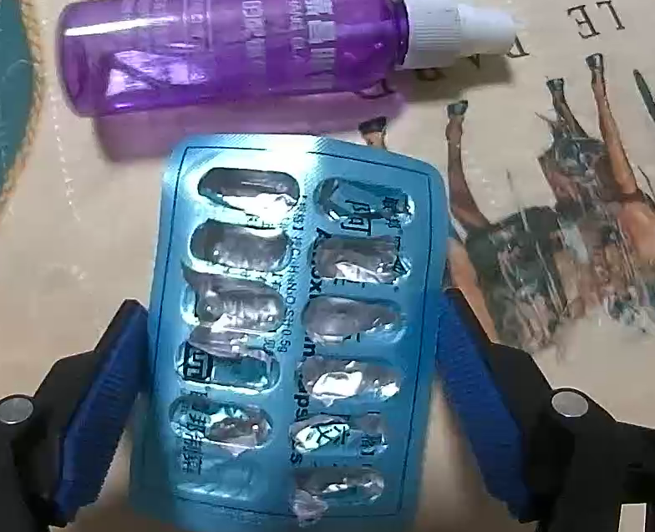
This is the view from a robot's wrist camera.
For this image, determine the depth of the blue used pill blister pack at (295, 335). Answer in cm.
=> 11.2 cm
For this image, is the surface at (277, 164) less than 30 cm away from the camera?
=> yes
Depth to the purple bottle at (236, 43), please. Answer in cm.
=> 11.2 cm
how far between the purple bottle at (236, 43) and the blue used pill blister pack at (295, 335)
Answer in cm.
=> 6.9 cm
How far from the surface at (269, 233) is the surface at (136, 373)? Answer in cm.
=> 4.3 cm
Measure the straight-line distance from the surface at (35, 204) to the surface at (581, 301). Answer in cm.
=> 16.2 cm
